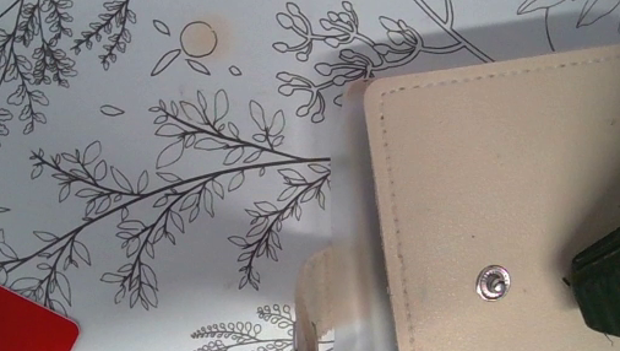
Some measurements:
(1) Depth estimate for the spot at (54,104), please.
[1] 184 mm [2] 127 mm [3] 266 mm [4] 88 mm
Solution: [2] 127 mm
(2) How far from the camera would you say the spot at (43,38) is?
[1] 126 mm [2] 271 mm
Solution: [1] 126 mm
(3) I need to know if the spot at (413,227) is closer than 200 mm to the camera.
[1] Yes [2] No
Solution: [1] Yes
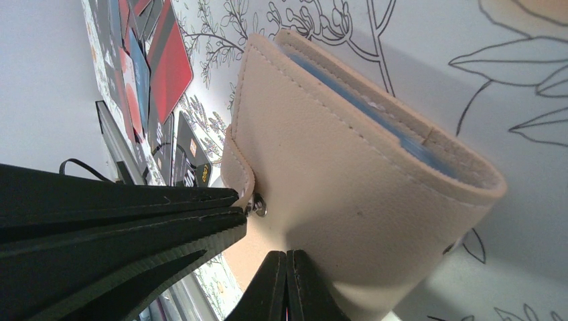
(4) Depth estimate for the spot at (185,197), please.
[1] 83 mm [2] 178 mm
Solution: [1] 83 mm
(5) How far from the camera would you say the spot at (264,227) is?
[1] 399 mm [2] 201 mm [3] 51 mm [4] 101 mm
Solution: [4] 101 mm
(6) I need to know if the spot at (191,182) is closer than 150 mm to the camera.
[1] No [2] Yes
Solution: [1] No
